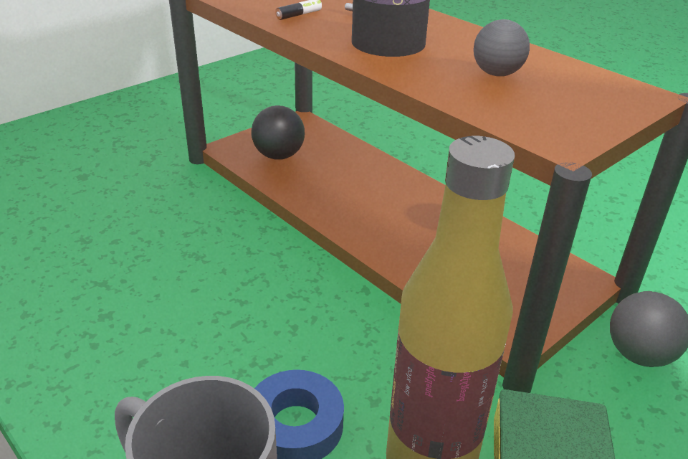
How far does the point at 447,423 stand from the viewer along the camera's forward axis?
0.379 metres

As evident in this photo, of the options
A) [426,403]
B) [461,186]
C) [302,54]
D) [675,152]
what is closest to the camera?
[461,186]

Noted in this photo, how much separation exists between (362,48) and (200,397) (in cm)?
29.9

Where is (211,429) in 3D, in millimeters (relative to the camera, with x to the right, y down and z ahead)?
(-75, 113, 381)

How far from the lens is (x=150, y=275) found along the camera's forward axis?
1.931ft

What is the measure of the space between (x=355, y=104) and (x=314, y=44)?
34.0 centimetres

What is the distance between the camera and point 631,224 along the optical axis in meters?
0.671

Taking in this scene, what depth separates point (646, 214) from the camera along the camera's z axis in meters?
0.522

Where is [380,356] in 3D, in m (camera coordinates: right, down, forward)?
(0.028, 0.098, 0.518)

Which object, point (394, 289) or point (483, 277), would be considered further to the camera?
point (394, 289)

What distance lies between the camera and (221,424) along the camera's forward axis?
37.8 cm

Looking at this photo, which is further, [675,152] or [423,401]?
[675,152]

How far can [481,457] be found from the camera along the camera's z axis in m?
0.447

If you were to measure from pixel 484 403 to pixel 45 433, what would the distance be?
0.293 metres

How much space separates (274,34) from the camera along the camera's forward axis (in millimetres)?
556

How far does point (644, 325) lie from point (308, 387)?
246mm

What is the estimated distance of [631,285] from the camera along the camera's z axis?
1.836ft
